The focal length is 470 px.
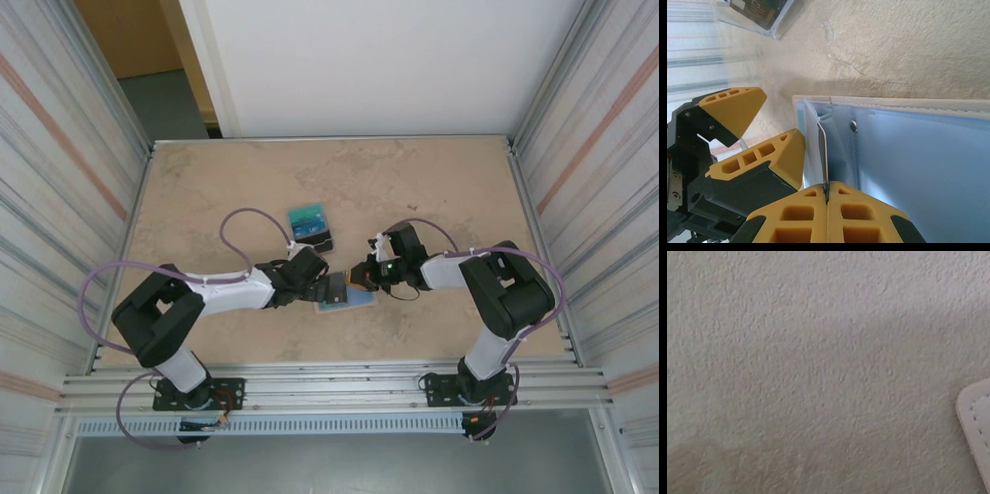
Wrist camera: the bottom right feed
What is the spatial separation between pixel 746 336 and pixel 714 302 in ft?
0.036

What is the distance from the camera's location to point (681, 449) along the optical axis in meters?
0.113

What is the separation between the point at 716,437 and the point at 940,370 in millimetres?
53

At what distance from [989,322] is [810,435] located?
0.048 metres

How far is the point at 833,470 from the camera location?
109 mm

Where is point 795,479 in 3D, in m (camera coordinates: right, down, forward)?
(-0.007, 0.024, 0.110)

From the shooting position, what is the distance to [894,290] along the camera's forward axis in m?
0.106

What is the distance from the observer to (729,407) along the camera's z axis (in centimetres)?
11.1

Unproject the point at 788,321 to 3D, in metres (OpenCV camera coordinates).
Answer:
(-0.009, -0.012, 0.109)

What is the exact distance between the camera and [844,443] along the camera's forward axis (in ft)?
0.355

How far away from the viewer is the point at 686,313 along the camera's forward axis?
0.111 meters

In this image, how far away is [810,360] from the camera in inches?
4.27

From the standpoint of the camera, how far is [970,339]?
0.341 feet

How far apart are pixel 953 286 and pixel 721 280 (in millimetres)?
54

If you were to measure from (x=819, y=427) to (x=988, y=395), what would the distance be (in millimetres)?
39

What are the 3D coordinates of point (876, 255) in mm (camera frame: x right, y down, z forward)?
(11, -27, 106)

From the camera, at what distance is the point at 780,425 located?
4.32 inches

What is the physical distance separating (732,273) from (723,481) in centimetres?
4.7
